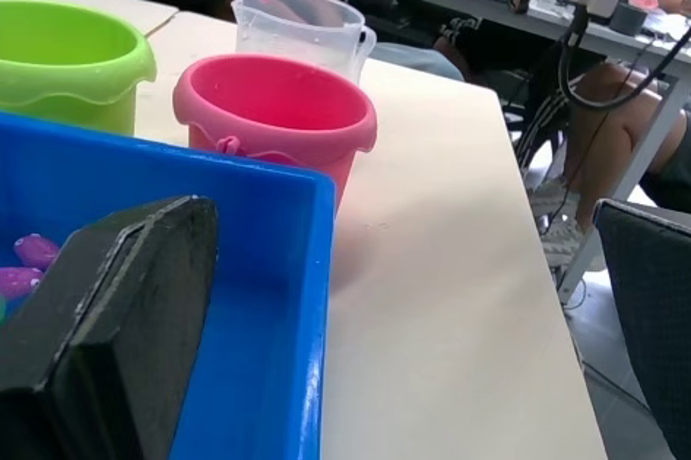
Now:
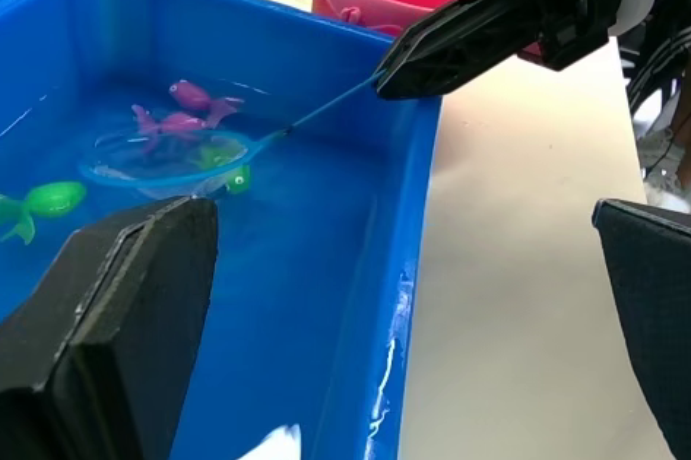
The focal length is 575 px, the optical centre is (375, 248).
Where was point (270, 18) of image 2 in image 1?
[138, 155]
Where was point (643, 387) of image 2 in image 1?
on the gripper
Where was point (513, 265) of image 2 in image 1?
[427, 383]
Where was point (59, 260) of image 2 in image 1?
on the gripper
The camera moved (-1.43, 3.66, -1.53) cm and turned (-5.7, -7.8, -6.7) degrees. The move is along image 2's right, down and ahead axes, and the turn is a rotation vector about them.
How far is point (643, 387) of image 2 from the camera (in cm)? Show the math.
In image 1: it moves with the camera, so can't triangulate
Depth by eye ≈ 8.6 cm
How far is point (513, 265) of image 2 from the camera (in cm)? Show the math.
In image 1: (427, 383)
Lens distortion: small
Corrected for the turn = (427, 383) rotated by (5.7, 7.8, 6.7) degrees = (493, 336)
Shift in y = 336 − 265 = 71 px
Pixels from centre = 336 − 248 = 88 px
Depth = (focal length × move down − pixels from centre × move ahead) ÷ shift = (575 × 3.66 − 88 × (-1.53)) ÷ 71 = (2104.5 − (-134.64)) ÷ 71 = 2239.14 ÷ 71 = 31.5 cm
